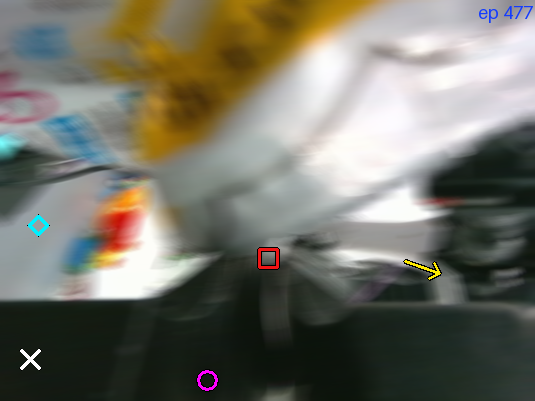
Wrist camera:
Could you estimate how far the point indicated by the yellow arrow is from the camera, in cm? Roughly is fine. 39
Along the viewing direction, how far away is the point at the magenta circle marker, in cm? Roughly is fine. 6
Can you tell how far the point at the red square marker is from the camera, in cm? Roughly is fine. 11
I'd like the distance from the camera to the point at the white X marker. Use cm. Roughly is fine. 3
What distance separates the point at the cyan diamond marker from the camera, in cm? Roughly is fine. 47
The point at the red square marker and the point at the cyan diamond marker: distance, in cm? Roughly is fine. 48
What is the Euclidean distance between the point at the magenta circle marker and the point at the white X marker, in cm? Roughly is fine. 4
